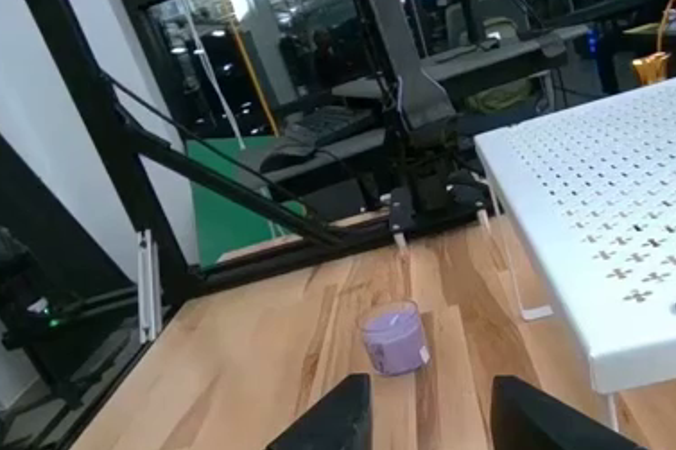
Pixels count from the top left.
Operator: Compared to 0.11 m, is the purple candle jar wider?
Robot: no
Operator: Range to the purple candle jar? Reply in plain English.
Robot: From where the picture was taken, the purple candle jar is about 0.459 m away.
